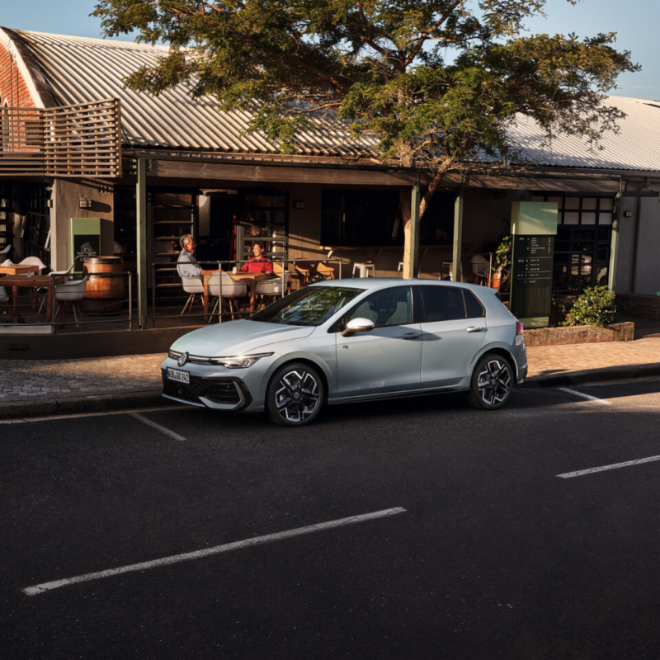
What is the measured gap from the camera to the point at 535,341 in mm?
14898

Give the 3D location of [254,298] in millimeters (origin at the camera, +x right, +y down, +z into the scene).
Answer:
(-1299, -546, 14102)

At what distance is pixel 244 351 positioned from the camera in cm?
823

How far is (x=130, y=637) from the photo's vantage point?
13.2 feet

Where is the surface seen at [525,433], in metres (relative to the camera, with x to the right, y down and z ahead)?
(2.05, 1.08, 8.56)

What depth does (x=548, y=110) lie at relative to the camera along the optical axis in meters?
13.6

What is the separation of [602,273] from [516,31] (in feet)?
27.6

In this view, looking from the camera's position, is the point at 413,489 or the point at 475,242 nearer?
the point at 413,489

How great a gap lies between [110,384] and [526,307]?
27.4ft

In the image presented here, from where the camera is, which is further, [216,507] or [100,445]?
[100,445]

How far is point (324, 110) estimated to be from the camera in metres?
18.1

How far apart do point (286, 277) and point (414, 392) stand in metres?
6.09

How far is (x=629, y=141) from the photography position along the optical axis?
2327 cm

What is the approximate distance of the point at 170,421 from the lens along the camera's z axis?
8.78 m

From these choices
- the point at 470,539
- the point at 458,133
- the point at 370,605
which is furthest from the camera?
the point at 458,133

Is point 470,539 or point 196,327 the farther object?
point 196,327

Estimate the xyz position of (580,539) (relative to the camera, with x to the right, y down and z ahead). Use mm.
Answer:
(1680, 1409, 5500)

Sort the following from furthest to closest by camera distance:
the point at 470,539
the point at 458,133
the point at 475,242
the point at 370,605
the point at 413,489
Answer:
the point at 475,242 → the point at 458,133 → the point at 413,489 → the point at 470,539 → the point at 370,605

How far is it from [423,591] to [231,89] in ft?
36.9

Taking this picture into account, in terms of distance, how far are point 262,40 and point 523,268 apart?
6.26m

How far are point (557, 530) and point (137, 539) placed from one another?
9.35ft

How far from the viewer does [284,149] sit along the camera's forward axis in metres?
13.9

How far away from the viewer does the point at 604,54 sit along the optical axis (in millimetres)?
12148
